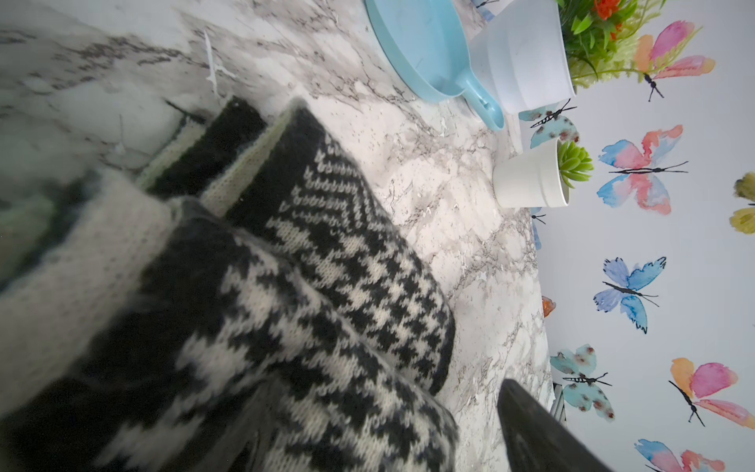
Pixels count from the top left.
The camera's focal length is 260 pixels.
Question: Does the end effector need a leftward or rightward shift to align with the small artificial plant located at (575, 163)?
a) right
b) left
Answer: a

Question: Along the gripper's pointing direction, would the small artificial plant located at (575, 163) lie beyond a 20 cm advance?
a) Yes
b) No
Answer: a

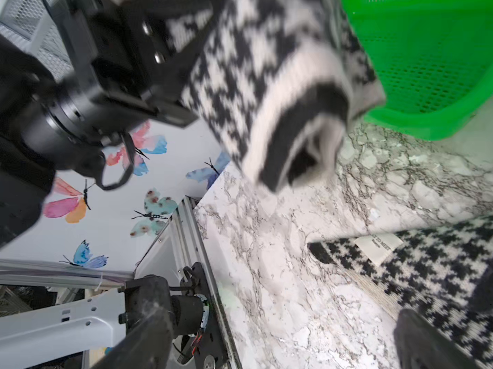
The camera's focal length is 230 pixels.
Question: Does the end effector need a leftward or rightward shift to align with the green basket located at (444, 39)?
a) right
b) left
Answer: a

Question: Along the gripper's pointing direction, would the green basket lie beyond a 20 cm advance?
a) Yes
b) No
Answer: a

